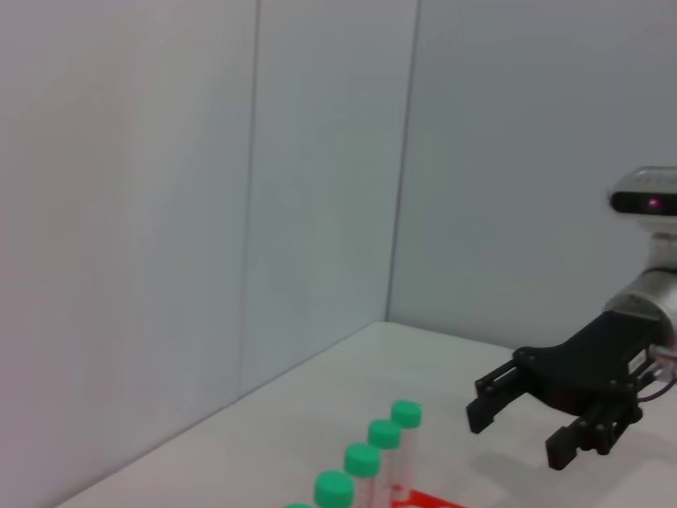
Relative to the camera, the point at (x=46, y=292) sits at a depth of 18.0 in.
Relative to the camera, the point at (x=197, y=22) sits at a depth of 21.4 in.
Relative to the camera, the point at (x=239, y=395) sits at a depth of 27.1 in.
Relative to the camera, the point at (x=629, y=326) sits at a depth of 19.7 in.
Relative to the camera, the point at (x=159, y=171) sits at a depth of 20.9 in.
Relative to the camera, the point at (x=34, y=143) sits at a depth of 16.9 in.
